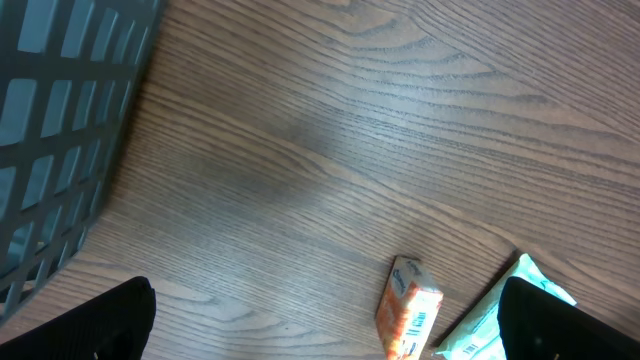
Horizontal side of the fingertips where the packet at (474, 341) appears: right
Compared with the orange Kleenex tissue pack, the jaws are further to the left in the image.
